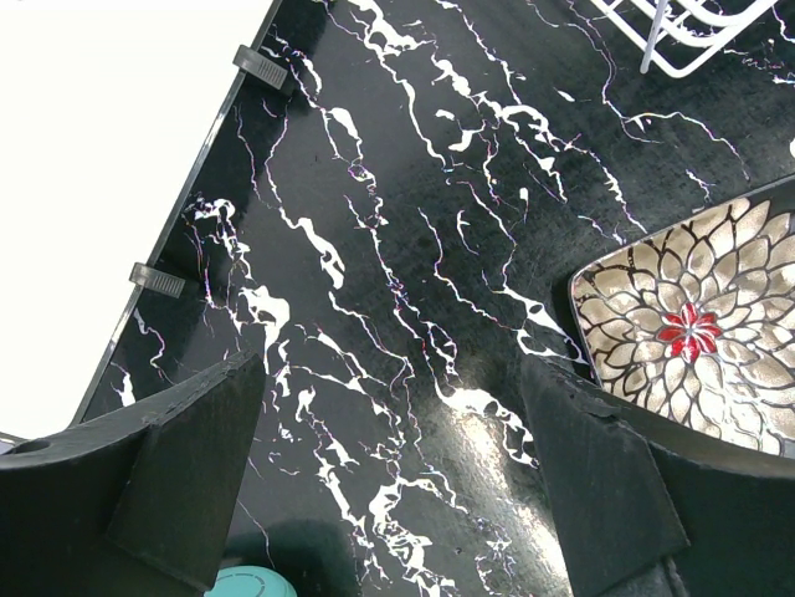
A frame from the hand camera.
(1) What advance is still needed to bring the fingertips level with the floral dish at (696, 328)?
Solution: 2.5 inches
(2) What advance is still needed to bring the fingertips level with the white writing board at (101, 163)?
Solution: 6.4 inches
(3) Tell me the sideways distance I'd have to cover to line up with the floral dish at (696, 328).
Solution: Right by 5.9 inches
(4) left or right of the jaws: the white writing board at (101, 163)
Solution: Left
